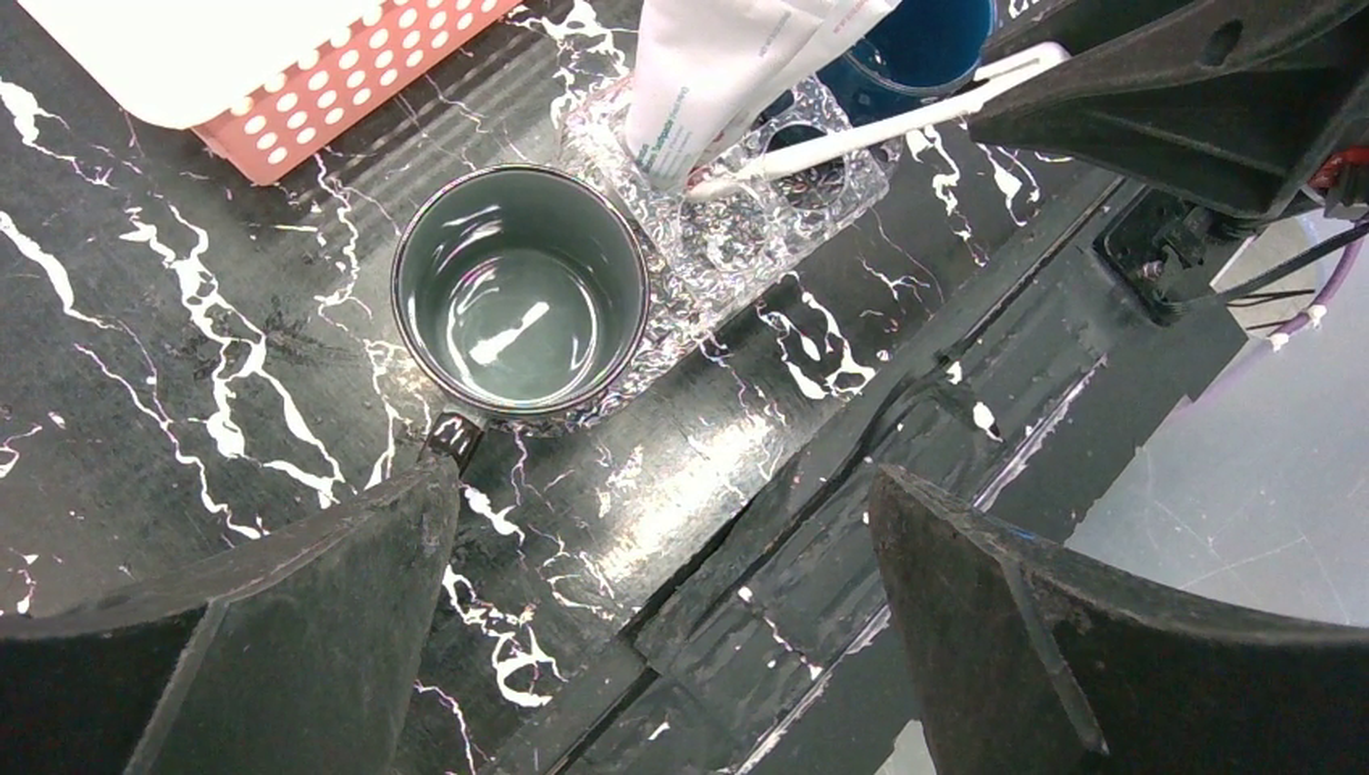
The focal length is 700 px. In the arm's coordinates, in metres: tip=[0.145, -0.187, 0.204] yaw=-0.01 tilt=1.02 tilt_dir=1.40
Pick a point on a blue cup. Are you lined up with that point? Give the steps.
Blue cup: at (909, 63)
Spot straight below the gripper: (569, 477)
Offset right in the image ~ 0.170 m
Offset up in the image ~ 0.214 m
Image right, in the arm's axes = (cos(yaw), sin(yaw)) = (cos(-0.01), sin(-0.01)) = (1.000, -0.010)
Image up, in the arm's axes = (-sin(yaw), cos(yaw)) = (0.010, 1.000)
Move = offset right * image right + offset up * image up = 0.170 * (1.000, -0.010) + 0.214 * (0.010, 1.000) = (0.172, 0.212) m
New position = tip + move = (0.145, -0.187) + (0.172, 0.212) = (0.317, 0.025) m
Distance to move = sqrt(0.172**2 + 0.212**2) = 0.273 m
Lined up (within 0.02 m)? 0.273 >= 0.02, so no
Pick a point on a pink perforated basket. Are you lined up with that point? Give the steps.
Pink perforated basket: at (293, 117)
Spot straight below the gripper: (569, 477)
Offset right in the image ~ -0.117 m
Offset up in the image ~ 0.144 m
Image right, in the arm's axes = (cos(yaw), sin(yaw)) = (cos(-0.01), sin(-0.01)) = (1.000, -0.010)
Image up, in the arm's axes = (-sin(yaw), cos(yaw)) = (0.010, 1.000)
Move = offset right * image right + offset up * image up = -0.117 * (1.000, -0.010) + 0.144 * (0.010, 1.000) = (-0.116, 0.145) m
New position = tip + move = (0.145, -0.187) + (-0.116, 0.145) = (0.029, -0.042) m
Distance to move = sqrt((-0.116)**2 + 0.145**2) = 0.186 m
Lined up (within 0.02 m)? 0.186 >= 0.02, so no
